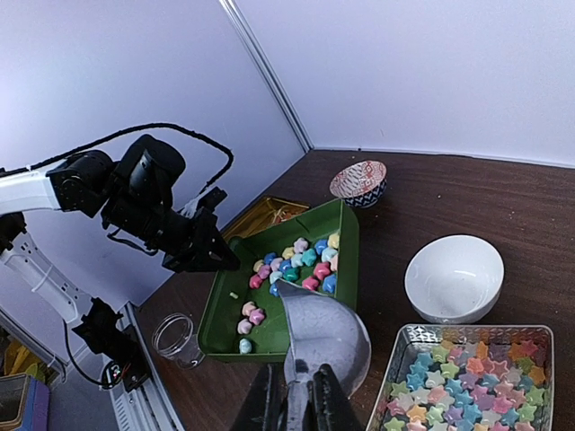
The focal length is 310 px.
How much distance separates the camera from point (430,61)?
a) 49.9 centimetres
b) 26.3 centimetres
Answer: a) 49.9 centimetres
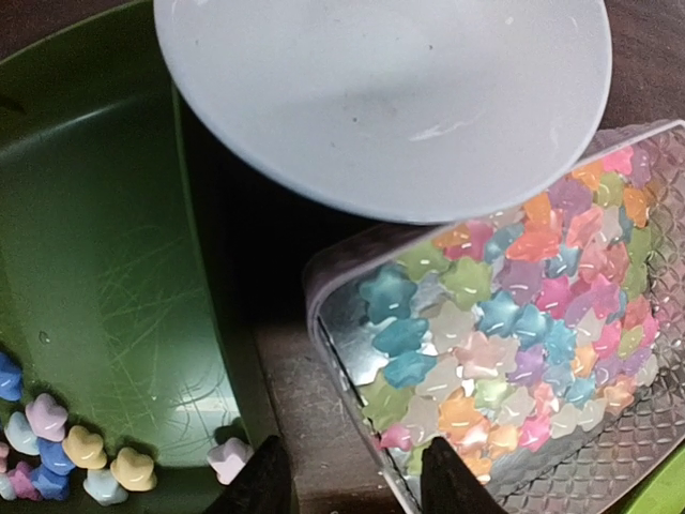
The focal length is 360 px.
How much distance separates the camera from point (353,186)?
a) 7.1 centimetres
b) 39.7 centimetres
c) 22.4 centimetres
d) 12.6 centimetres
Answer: a) 7.1 centimetres
